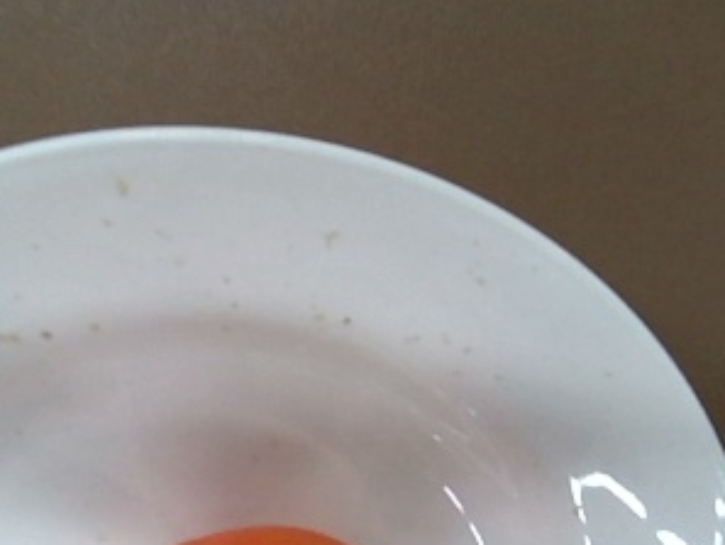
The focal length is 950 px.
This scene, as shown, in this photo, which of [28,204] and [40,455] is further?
[40,455]

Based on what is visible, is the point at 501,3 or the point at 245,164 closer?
the point at 245,164

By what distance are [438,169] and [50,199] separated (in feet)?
0.262

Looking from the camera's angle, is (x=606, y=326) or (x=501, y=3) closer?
(x=606, y=326)

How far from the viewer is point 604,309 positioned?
0.167 meters

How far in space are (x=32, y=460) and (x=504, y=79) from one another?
0.120 m

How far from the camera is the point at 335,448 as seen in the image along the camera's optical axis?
18.8cm

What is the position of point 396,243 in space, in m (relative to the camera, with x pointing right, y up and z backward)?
(0.006, 0.005, -0.163)

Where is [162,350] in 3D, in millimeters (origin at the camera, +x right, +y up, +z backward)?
(-37, -15, -175)

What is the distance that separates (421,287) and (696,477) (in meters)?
0.064

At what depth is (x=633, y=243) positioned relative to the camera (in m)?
0.208

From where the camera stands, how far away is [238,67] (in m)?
0.188

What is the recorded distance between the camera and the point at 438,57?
0.195 m

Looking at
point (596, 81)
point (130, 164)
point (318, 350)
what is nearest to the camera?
point (130, 164)

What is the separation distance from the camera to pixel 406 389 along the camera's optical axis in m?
0.181

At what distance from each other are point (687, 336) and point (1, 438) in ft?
0.483

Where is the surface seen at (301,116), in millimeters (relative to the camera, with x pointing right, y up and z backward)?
(-12, 30, -191)

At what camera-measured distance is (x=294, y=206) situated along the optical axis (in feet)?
0.522

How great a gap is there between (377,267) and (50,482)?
7.8 cm

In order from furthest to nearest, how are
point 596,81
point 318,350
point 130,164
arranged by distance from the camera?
point 596,81 → point 318,350 → point 130,164

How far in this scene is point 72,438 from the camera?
180 millimetres

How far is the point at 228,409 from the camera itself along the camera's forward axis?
0.603ft

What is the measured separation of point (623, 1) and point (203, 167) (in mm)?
98
